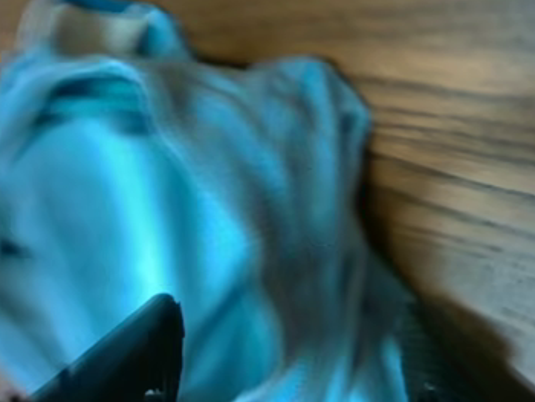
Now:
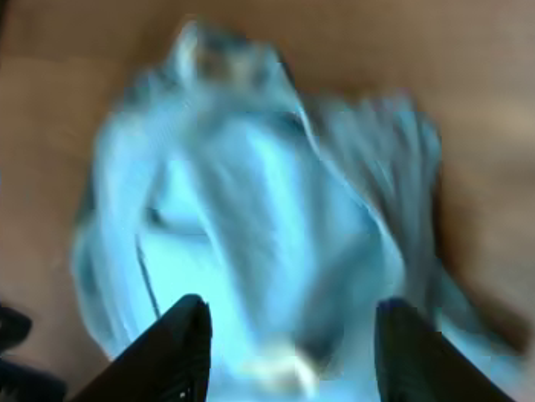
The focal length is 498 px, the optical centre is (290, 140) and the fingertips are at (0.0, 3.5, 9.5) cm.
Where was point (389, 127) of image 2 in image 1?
[285, 98]
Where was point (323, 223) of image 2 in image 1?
[189, 247]
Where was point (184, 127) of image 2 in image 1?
[4, 127]
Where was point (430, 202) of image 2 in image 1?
[354, 190]
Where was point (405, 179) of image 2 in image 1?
[310, 168]
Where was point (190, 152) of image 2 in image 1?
[15, 158]
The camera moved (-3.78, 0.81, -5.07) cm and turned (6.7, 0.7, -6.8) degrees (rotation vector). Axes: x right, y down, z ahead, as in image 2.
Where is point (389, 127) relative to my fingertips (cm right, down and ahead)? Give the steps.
In image 1: (285, 98)
Lens distortion: small
Without the rotation = (285, 98) rotated by (-6.7, -0.7, 6.8) degrees = (280, 156)
Parallax in x = 280 - 389 = -109 px
Pixels from centre = 280 - 290 = -10 px
Depth = (focal length * move right - pixels from centre * move ahead) / parallax = (498 * (-3.78) - (-10) * (-5.07)) / (-109) = (-1882.44 - 50.7) / (-109) = -1933.14 / (-109) = 17.7 cm
Right of the camera = (x - centre x) * depth / focal length = (389 - 290) * 17.7 / 498 = 3.5 cm
Down from the camera = (y - centre y) * depth / focal length = (127 - 140) * 17.7 / 498 = -0.5 cm
Offset = (right, down, depth) - fingertips = (3.5, -0.5, 17.7) - (0.0, 3.5, 9.5) = (3.5, -4.0, 8.2) cm
Would closing now pinch that exact spot? no
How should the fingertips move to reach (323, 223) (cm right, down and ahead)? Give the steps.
In image 1: (189, 247)
Lens distortion: small
Without the rotation = (189, 247) rotated by (-6.7, -0.7, 6.8) degrees = (163, 296)
Parallax in x = 163 - 323 = -160 px
Pixels from centre = 163 - 290 = -127 px
Depth = (focal length * move right - pixels from centre * move ahead) / parallax = (498 * (-3.78) - (-127) * (-5.07)) / (-160) = (-1882.44 - 643.89) / (-160) = -2526.33 / (-160) = 15.8 cm
Right of the camera = (x - centre x) * depth / focal length = (323 - 290) * 15.8 / 498 = 1.0 cm
Down from the camera = (y - centre y) * depth / focal length = (223 - 140) * 15.8 / 498 = 2.6 cm
Offset = (right, down, depth) - fingertips = (1.0, 2.6, 15.8) - (0.0, 3.5, 9.5) = (1.0, -0.9, 6.3) cm
Would closing now pinch that exact spot? no
